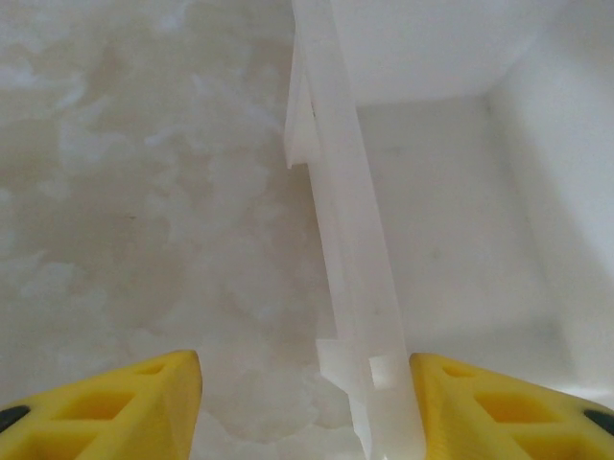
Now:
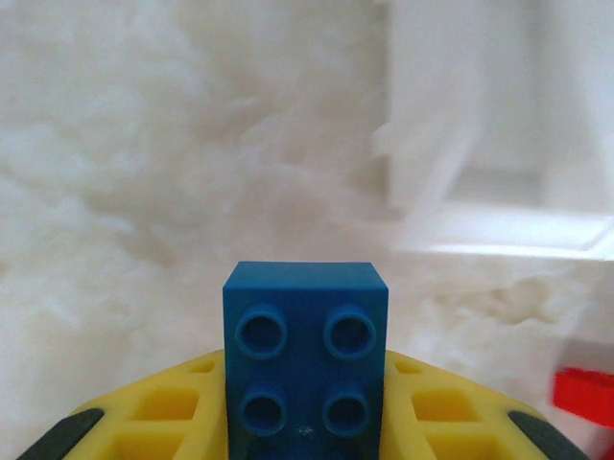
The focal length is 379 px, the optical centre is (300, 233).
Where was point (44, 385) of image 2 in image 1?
out of view
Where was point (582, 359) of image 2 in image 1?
out of view
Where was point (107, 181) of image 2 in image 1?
out of view
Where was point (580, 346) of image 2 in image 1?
out of view
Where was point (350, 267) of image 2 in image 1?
moved
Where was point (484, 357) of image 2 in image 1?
out of view
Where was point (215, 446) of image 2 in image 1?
on the gripper
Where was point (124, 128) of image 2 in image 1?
out of view
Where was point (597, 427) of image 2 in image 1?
out of view
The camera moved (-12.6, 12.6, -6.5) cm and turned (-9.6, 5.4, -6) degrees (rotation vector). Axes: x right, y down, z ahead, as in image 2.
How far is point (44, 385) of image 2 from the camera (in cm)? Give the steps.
In image 1: out of view, so can't triangulate
Estimated depth: about 16.4 cm
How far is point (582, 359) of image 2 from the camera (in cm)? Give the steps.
In image 1: out of view, so can't triangulate
Estimated depth: about 22.1 cm
